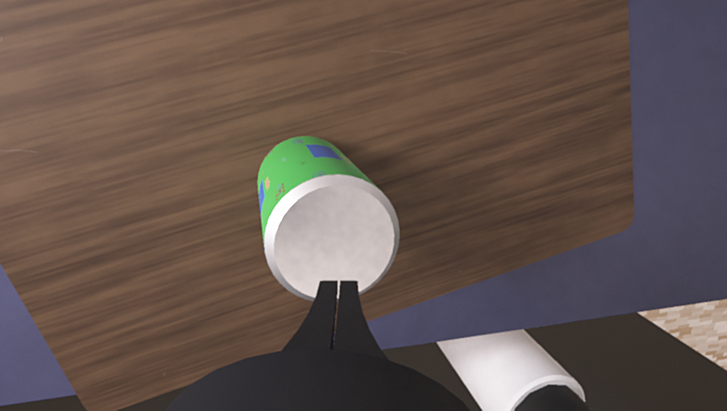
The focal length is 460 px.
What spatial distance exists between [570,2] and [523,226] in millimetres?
175

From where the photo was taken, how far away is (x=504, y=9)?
330 mm

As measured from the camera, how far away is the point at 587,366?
3.068 feet

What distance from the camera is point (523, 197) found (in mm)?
380

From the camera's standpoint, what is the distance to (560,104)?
363 mm

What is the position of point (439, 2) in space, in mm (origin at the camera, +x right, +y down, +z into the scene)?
(52, -139, 318)

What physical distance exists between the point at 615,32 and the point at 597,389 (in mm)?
746

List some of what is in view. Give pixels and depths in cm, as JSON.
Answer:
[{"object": "can", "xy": [323, 218], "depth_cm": 21.4}]

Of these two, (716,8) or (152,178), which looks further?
(716,8)

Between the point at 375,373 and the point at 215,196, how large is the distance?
0.851 ft

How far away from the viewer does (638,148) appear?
15.53 inches

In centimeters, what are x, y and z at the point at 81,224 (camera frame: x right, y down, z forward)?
(-18.6, 1.3, 30.5)

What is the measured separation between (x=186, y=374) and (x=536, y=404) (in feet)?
0.97

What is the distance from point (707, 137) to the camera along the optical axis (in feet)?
1.34

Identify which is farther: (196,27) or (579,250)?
(579,250)

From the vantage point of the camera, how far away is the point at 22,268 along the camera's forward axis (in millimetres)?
304

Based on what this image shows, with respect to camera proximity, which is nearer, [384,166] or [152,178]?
[152,178]

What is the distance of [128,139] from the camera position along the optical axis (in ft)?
0.97
